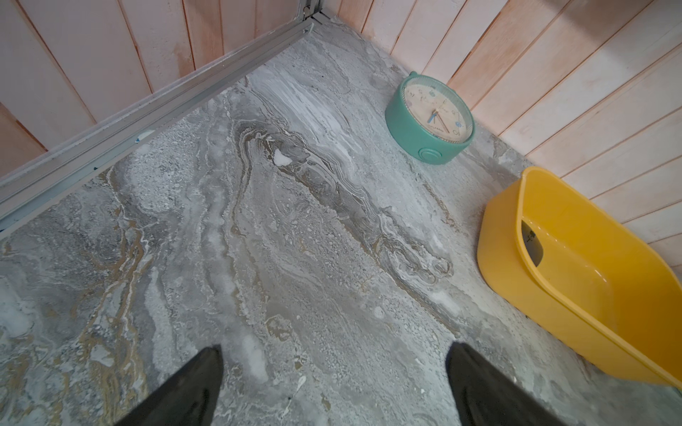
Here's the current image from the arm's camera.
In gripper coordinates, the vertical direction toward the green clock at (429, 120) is up.
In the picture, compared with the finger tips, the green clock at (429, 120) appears higher.
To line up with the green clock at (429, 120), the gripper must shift right.
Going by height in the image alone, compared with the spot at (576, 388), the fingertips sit higher.
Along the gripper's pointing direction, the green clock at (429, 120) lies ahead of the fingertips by 27.6 centimetres.
